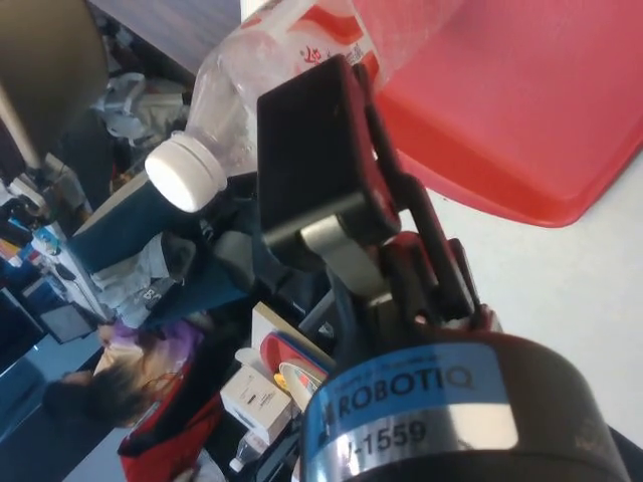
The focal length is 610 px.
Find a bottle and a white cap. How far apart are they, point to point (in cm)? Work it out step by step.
Bottle: pixel (288, 35), depth: about 27.4 cm
White cap: pixel (182, 168), depth: about 25.7 cm
Offset in the image plane: about 7.5 cm
Depth offset = 27.4 - 25.7 = 1.7 cm
Straight-line distance = sqrt(offset in the image plane^2 + depth offset^2) = sqrt(7.5^2 + 1.7^2) = 7.7 cm
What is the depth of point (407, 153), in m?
0.48
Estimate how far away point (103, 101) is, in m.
2.29
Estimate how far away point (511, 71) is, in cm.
39.8
